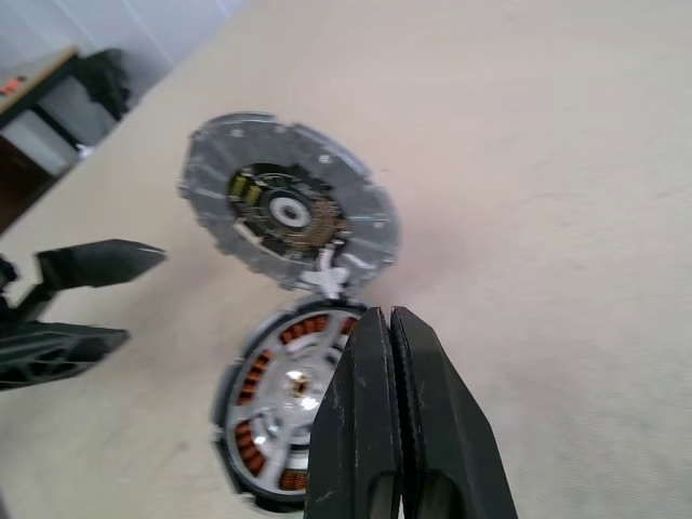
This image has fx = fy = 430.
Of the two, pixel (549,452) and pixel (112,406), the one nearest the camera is pixel (549,452).
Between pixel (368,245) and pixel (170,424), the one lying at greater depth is pixel (170,424).
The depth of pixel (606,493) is 13 centimetres.
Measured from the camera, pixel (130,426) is 24 centimetres away.
